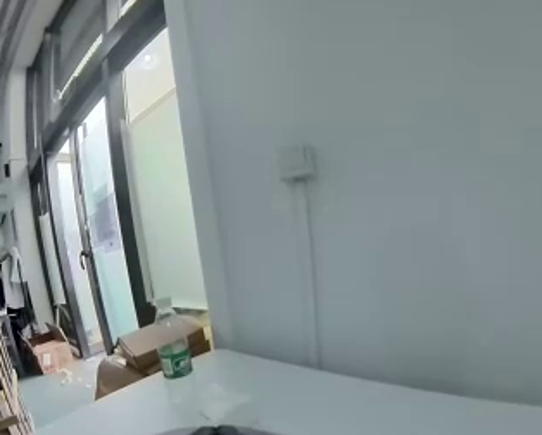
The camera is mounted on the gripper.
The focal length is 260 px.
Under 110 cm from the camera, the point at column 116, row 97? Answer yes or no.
No.
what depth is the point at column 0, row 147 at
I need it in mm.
Approximately 3228 mm.
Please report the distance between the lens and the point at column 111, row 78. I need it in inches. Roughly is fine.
Around 65 in.
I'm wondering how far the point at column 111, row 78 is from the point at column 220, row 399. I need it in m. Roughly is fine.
Approximately 2.12 m.
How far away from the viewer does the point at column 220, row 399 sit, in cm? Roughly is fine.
Somewhere near 35 cm.
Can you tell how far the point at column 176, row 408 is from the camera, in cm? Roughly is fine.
Looks like 40 cm.
